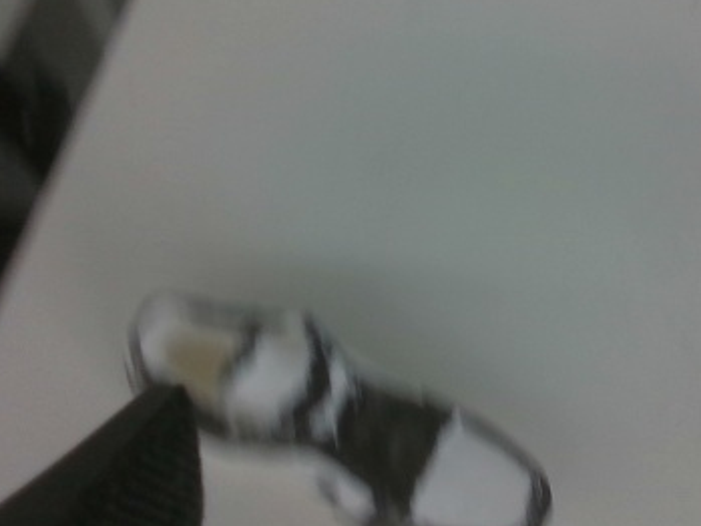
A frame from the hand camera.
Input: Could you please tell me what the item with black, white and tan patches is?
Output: An unclear, blurry, elongated object
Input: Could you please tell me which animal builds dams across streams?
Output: The beaver
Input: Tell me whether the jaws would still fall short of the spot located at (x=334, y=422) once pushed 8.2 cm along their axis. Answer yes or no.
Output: yes
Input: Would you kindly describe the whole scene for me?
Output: The photo is quite blurry and shows a pale, plain surface with a dark area beyond its edge at the upper left. One elongated item with black, white and tan patches lies on the surface towards the bottom. A dark shape also reaches in at the lower left corner.
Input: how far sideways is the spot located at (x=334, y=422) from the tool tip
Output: left by 4.2 cm
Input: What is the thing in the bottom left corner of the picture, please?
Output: It is a dark, blurry shape that is probably one of the gripper's fingers.
